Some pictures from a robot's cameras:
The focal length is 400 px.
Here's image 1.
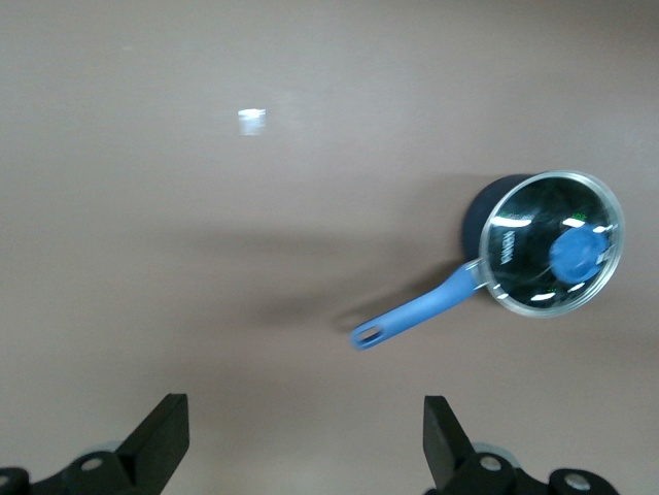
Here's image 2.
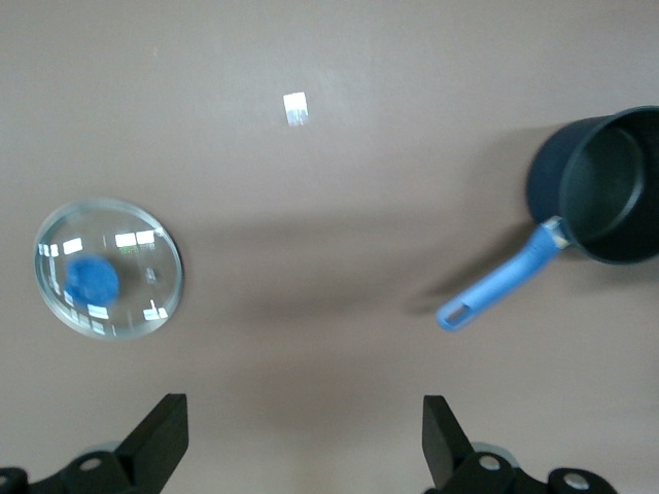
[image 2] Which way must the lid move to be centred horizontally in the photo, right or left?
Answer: right
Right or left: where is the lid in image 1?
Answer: right
